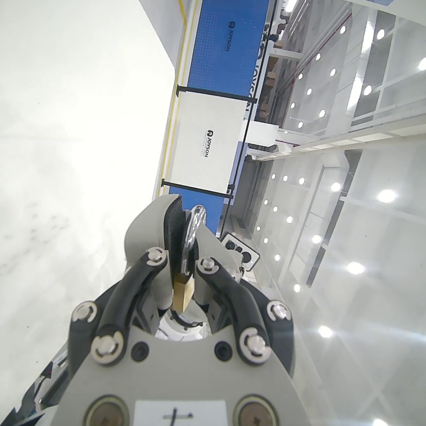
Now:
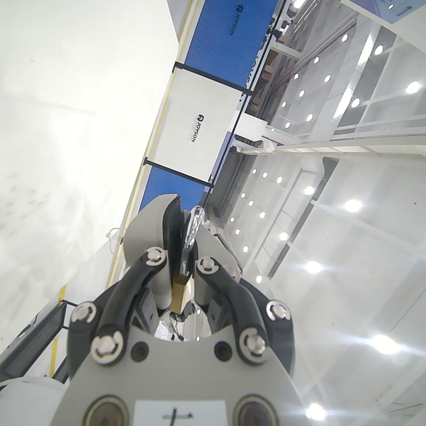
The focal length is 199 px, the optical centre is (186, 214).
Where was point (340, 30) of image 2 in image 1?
[337, 23]
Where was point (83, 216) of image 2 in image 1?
[104, 238]
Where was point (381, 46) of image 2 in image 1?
[382, 30]
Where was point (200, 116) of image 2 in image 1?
[210, 131]
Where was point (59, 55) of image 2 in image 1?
[63, 95]
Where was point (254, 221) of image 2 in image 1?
[282, 227]
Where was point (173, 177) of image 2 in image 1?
[191, 194]
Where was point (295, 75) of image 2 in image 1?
[300, 76]
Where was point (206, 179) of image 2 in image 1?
[224, 191]
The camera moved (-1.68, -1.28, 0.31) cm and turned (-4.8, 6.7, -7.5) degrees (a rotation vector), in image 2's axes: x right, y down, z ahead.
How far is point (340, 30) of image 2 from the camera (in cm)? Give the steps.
Same point in image 1: (337, 23)
Lens distortion: too large to triangulate
Depth ≈ 703.8 cm
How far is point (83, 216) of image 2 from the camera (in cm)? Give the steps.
Same point in image 1: (104, 238)
Lens distortion: small
Without the rotation = (104, 238) rotated by (4.8, -6.7, 7.5) degrees = (74, 209)
Parallax in x = 74 − 83 = -9 px, too small to triangulate
Depth ≈ 37.1 cm
